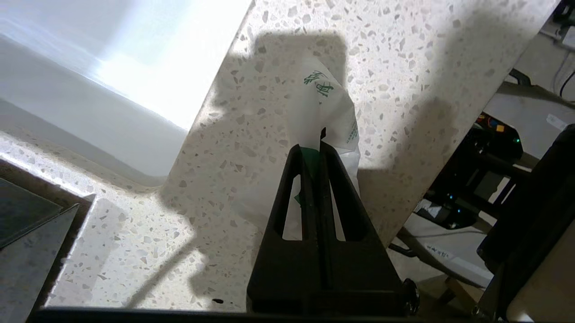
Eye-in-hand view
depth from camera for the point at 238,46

140 millimeters

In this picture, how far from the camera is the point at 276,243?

81 millimeters

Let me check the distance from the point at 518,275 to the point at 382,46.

225 millimeters

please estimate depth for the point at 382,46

141 millimeters

